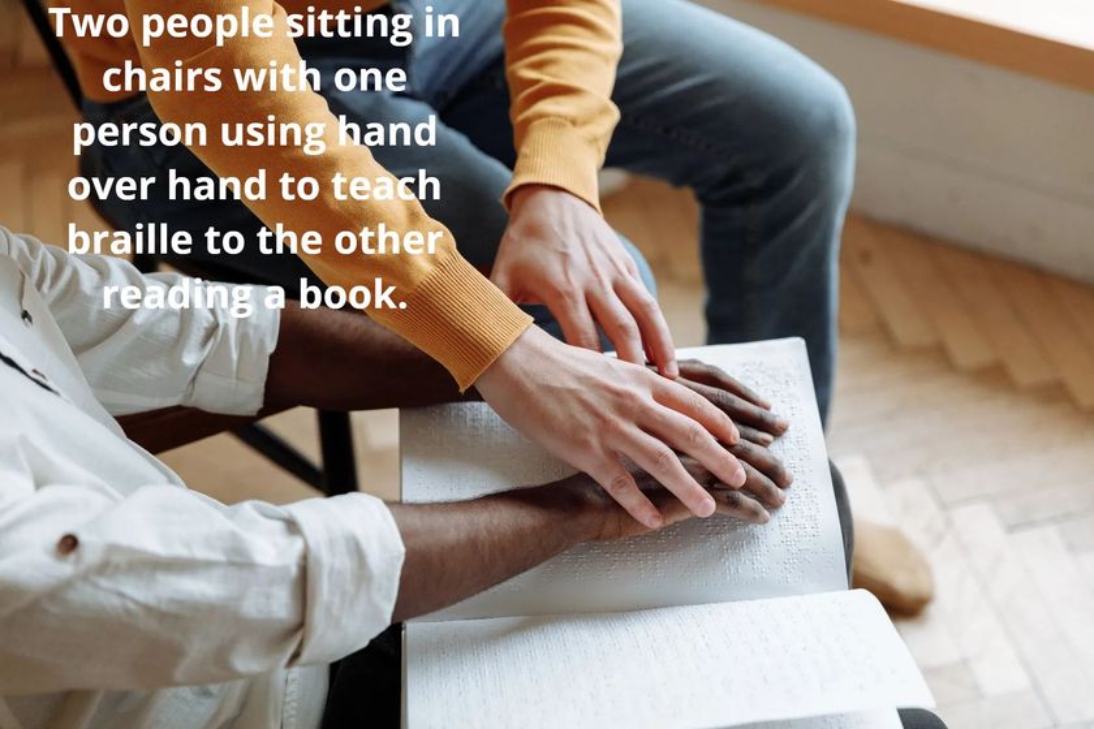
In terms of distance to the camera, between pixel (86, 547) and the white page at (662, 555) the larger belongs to the white page at (662, 555).
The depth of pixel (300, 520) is 97 cm.
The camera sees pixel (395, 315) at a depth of 113 cm.
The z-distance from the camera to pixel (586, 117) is 127 cm.
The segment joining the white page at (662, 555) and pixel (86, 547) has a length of 38 cm.
